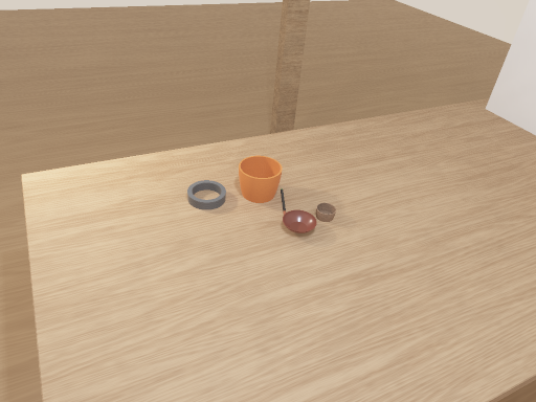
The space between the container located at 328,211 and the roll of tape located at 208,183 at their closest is 9.3 inches.
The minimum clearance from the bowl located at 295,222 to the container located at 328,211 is 0.9 inches.
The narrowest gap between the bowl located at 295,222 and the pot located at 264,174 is 3.1 inches.
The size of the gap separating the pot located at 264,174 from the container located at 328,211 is 4.5 inches.
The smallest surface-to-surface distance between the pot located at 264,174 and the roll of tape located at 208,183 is 1.6 inches.
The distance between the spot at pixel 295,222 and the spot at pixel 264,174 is 7.4 inches.
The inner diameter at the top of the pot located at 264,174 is 4.1 inches.
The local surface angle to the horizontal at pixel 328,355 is 0°.
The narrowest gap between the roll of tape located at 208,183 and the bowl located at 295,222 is 6.5 inches.
